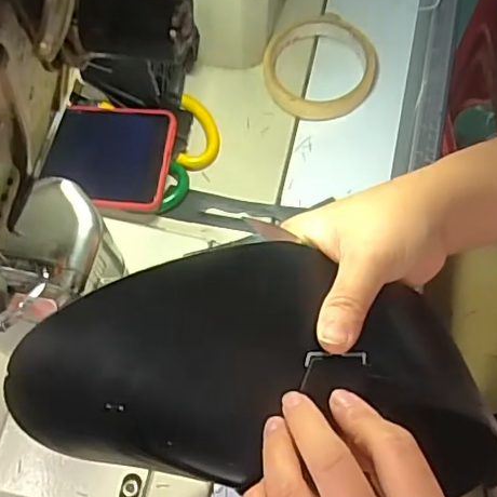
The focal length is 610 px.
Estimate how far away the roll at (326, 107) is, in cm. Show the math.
Edges: (262, 67), (378, 67)
True size ≈ 9.5 cm
Size in the image = 378 - 262 = 116 px
Distance from the camera = focal length · true size / size in the image = 610 · 9.5 / 116 = 50.0 cm
